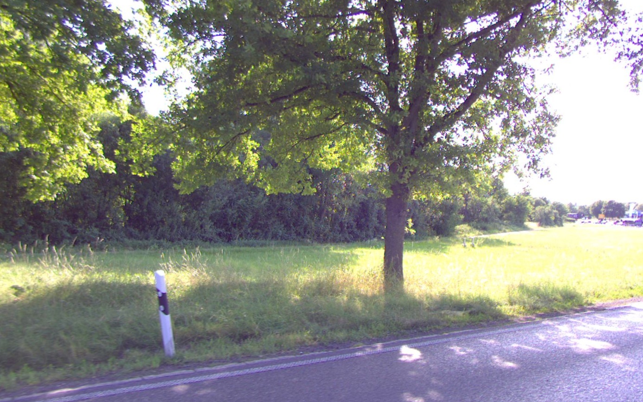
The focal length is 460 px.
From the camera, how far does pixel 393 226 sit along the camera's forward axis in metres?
12.8

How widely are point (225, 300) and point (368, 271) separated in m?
5.19

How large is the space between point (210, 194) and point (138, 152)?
19.8 metres

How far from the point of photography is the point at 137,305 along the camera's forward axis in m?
7.68

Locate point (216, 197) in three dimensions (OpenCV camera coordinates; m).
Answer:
(-7.61, -0.21, 32.78)

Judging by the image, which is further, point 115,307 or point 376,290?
point 376,290

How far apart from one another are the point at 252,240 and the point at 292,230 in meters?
5.93

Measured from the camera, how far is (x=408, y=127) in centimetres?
1245

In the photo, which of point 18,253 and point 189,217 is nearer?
point 18,253

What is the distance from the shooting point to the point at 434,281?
38.5 feet

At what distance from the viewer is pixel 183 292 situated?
28.6 ft

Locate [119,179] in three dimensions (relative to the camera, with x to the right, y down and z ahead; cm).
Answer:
(-1188, -121, 2663)

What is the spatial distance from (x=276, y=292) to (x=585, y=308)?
620cm

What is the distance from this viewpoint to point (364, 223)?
45007 millimetres

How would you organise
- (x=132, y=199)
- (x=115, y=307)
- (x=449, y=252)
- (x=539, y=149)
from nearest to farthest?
(x=115, y=307)
(x=539, y=149)
(x=132, y=199)
(x=449, y=252)

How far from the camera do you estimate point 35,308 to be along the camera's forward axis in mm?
6814

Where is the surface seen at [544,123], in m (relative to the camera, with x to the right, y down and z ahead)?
(6.79, -2.26, 14.33)

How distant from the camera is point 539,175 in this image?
1412cm

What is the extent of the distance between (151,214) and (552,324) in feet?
85.7

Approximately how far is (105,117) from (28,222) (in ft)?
23.0

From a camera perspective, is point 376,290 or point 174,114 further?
point 174,114

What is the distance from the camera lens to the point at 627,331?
6945mm

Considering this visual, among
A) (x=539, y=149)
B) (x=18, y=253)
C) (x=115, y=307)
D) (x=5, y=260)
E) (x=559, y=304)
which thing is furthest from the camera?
(x=18, y=253)
